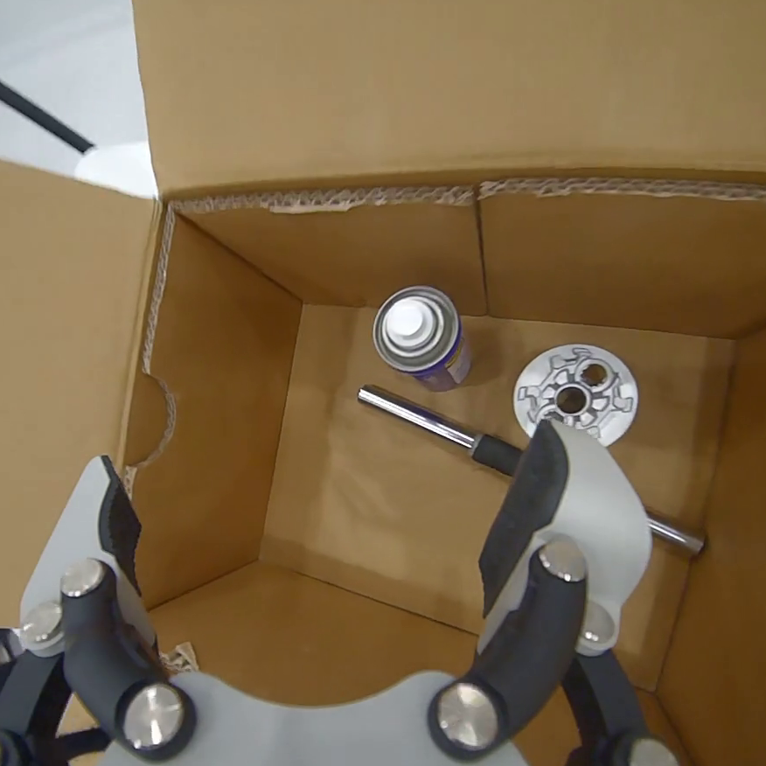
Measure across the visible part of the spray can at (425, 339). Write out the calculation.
Physical span ~ 4.3 cm
Edges: (379, 353), (462, 328)
Span in pixels = sqrt((462 - 379)**2 + (353 - 328)**2) = 87 px
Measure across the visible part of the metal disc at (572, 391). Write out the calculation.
Physical span ~ 5.9 cm
Edges: (515, 385), (636, 399)
Span in pixels = sqrt((636 - 515)**2 + (399 - 385)**2) = 122 px
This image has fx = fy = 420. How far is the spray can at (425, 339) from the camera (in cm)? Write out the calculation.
Distance from the camera = focal length * physical span / span in pixels = 420 * 4.3 / 87 = 20.8 cm
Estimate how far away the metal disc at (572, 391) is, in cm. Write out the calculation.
Distance from the camera = focal length * physical span / span in pixels = 420 * 5.9 / 122 = 20.3 cm
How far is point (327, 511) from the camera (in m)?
0.332
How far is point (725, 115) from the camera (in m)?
0.106
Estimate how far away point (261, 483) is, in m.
0.330
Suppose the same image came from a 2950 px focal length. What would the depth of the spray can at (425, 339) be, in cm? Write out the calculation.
Distance from the camera = focal length * physical span / span in pixels = 2950 * 4.3 / 87 = 145.8 cm
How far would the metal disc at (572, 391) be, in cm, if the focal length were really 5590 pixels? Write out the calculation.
Distance from the camera = focal length * physical span / span in pixels = 5590 * 5.9 / 122 = 270.3 cm
